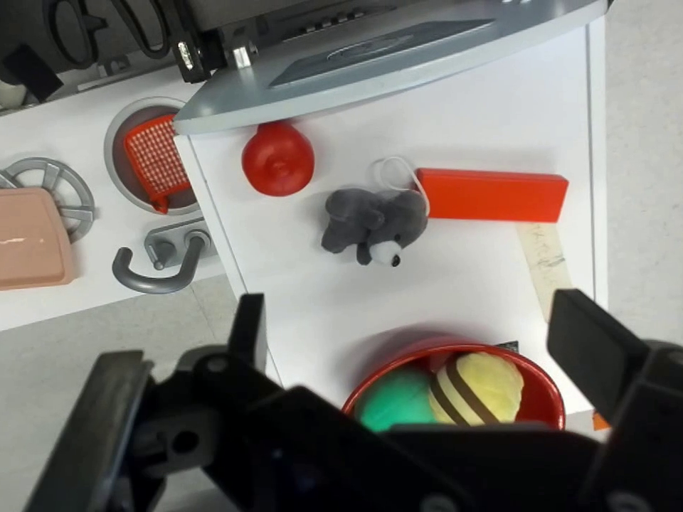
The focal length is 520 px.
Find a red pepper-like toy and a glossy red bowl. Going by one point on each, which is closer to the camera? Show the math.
Red pepper-like toy: at (279, 160), depth ≈ 27.9 cm
Glossy red bowl: at (539, 397), depth ≈ 36.3 cm
Compare the depths: 27.9 < 36.3
Closer to the camera: red pepper-like toy
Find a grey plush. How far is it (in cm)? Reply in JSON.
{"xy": [373, 220], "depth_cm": 30.3}
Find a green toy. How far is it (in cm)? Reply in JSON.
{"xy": [395, 400], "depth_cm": 35.1}
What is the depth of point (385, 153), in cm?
32.5
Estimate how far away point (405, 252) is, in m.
0.357
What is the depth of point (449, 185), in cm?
32.3
